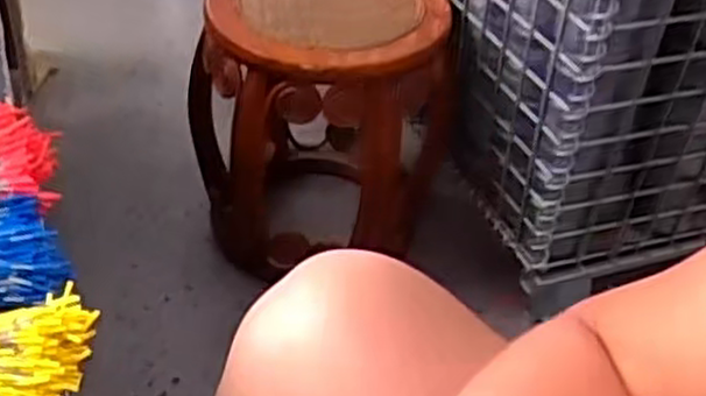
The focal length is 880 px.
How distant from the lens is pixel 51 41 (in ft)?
8.342

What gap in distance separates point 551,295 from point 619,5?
0.473 m

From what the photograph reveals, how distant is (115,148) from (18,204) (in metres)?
0.878

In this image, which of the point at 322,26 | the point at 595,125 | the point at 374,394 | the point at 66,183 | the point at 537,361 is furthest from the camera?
the point at 66,183

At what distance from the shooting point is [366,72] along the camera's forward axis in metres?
1.026

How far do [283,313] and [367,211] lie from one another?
0.812 m

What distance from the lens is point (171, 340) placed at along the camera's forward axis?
1.152 metres

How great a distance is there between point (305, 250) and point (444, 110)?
0.270 meters

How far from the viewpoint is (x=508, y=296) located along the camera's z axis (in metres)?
1.222

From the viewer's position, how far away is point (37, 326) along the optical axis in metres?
0.429

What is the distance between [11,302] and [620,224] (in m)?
0.851

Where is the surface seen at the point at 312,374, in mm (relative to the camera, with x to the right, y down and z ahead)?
(-21, 93, 458)

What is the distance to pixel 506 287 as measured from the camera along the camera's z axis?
124.1 centimetres

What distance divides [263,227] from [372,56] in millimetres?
318

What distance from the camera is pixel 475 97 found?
3.969 feet

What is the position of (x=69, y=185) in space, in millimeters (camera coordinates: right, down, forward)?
(-414, -18, 1260)

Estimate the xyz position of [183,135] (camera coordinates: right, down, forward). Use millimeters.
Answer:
(-280, -103, 1439)

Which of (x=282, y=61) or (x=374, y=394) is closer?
(x=374, y=394)

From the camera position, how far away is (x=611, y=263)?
1.201 meters

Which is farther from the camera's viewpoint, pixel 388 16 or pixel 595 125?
pixel 388 16

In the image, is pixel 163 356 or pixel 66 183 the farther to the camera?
pixel 66 183

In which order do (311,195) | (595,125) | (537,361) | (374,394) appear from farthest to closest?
(311,195)
(595,125)
(374,394)
(537,361)

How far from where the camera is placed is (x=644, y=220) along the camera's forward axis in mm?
1160
